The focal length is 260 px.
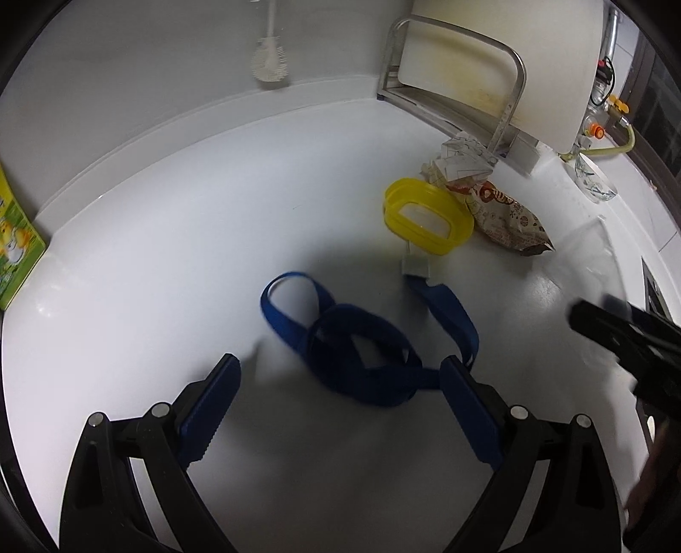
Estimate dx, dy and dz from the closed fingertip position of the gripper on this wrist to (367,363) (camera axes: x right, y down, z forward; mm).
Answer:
(15, 9, 10)

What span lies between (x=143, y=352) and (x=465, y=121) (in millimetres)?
445

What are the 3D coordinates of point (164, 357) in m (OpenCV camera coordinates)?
(-0.107, 0.044, 0.127)

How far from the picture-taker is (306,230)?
18.6cm

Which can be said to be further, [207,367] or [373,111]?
[373,111]

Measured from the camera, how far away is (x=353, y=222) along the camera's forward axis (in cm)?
19.4

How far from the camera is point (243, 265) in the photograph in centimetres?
16.6

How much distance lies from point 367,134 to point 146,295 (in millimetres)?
285

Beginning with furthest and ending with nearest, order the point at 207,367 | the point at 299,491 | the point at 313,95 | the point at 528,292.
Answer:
the point at 313,95 → the point at 528,292 → the point at 207,367 → the point at 299,491

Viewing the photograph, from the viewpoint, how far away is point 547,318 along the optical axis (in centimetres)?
16.8

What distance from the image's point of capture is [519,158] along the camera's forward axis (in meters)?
0.291

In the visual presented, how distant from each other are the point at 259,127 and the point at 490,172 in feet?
0.854

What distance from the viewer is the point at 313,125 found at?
0.277 metres

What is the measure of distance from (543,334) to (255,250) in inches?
9.07

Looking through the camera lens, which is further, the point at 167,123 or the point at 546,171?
the point at 546,171

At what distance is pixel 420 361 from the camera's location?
140 millimetres

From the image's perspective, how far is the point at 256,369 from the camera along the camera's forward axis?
13.3 cm

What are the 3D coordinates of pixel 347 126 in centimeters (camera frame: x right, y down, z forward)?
(0.9, -19.6, 28.1)

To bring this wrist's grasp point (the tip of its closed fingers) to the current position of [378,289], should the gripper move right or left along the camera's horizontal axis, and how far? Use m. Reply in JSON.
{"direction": "right", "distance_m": 0.024}

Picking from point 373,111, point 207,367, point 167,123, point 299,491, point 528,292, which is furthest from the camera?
point 373,111

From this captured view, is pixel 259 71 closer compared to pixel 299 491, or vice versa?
pixel 299 491

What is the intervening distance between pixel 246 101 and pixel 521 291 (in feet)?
1.180

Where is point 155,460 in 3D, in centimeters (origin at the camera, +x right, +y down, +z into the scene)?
(-4.7, 4.4, 4.2)

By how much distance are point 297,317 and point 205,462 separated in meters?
0.102

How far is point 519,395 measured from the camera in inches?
5.30

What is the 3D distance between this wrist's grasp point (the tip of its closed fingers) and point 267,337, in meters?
0.044

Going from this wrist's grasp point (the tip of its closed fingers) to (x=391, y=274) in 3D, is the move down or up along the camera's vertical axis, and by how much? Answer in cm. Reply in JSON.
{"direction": "up", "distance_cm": 4.2}
